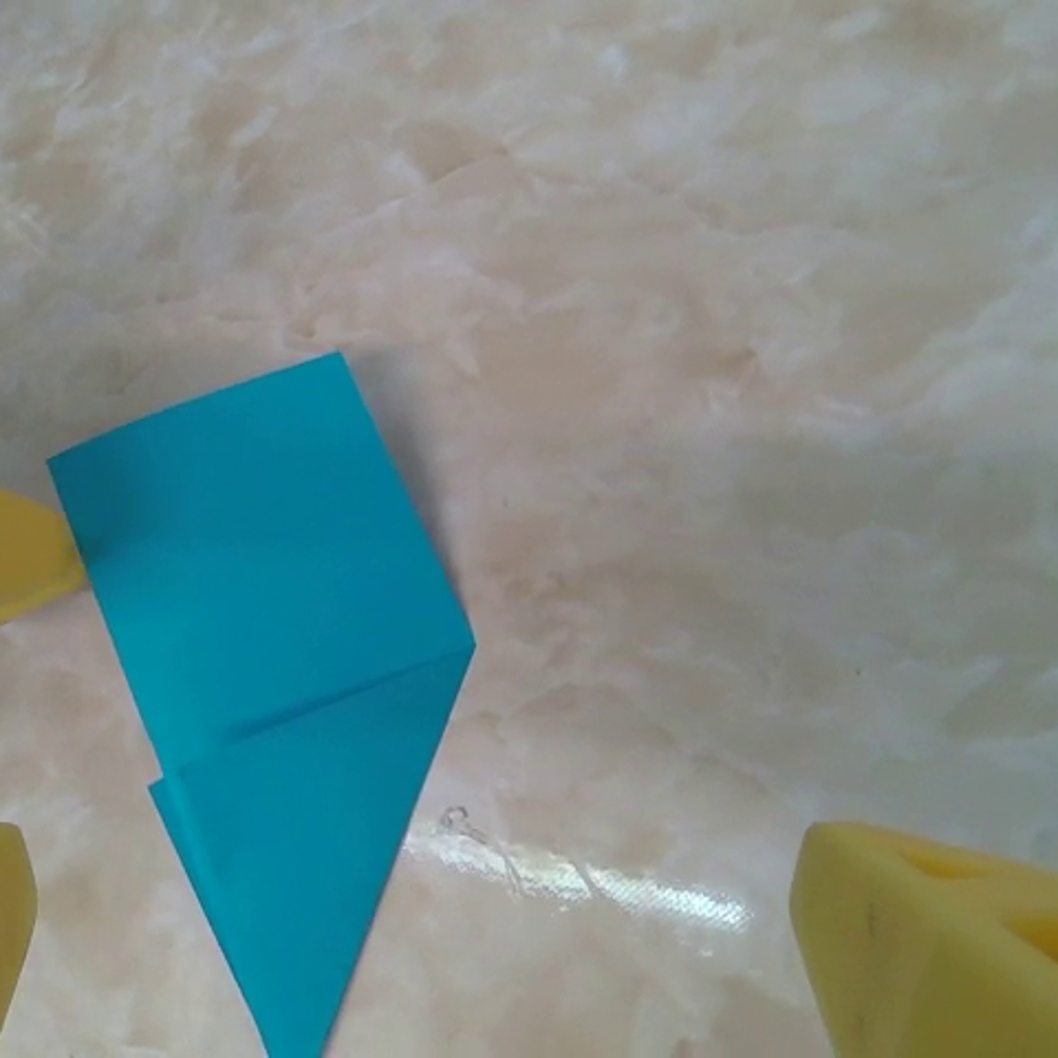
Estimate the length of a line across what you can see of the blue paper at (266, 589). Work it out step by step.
Physical span ≈ 15.0 cm
Edge pixels: (199, 399), (378, 901)
Apparent span = √((378 − 199)² + (901 − 399)²) = 533 px
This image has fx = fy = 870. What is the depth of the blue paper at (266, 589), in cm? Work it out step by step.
Distance = focal length × physical span ÷ apparent span = 870 × 15.0 ÷ 533 = 24.5 cm
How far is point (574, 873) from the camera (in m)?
0.220
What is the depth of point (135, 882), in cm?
26.3
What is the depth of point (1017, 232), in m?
0.242
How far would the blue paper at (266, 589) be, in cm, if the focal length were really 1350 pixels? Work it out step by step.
Distance = focal length × physical span ÷ apparent span = 1350 × 15.0 ÷ 533 = 38.0 cm
